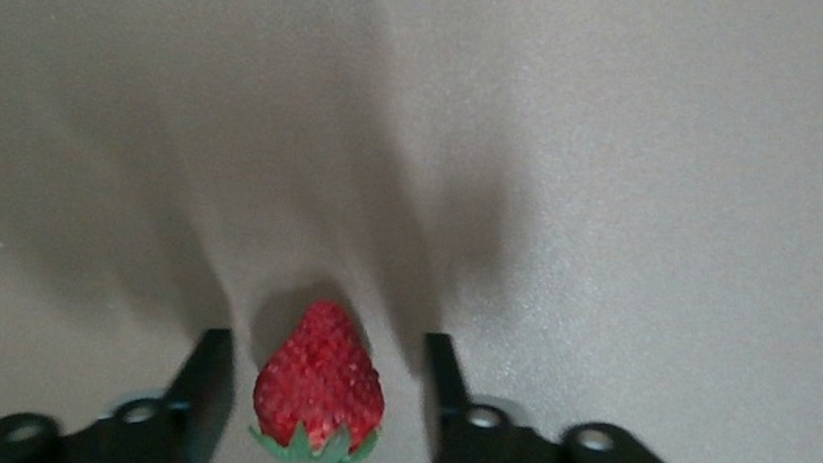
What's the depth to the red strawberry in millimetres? 136 mm
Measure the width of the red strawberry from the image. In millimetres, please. 29 mm
